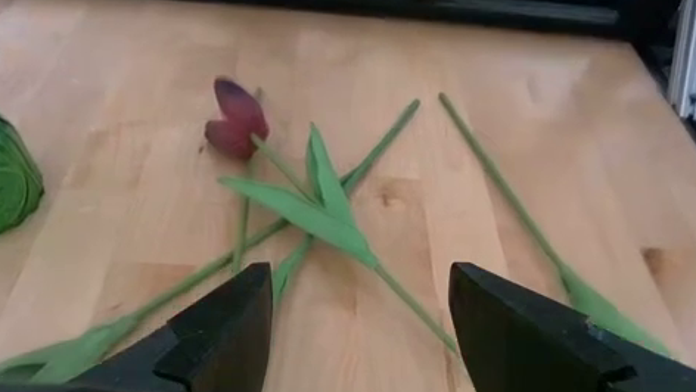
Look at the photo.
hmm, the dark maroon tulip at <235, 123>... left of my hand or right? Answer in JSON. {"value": "left"}
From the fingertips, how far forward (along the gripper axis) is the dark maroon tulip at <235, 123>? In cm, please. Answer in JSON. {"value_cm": 21.1}
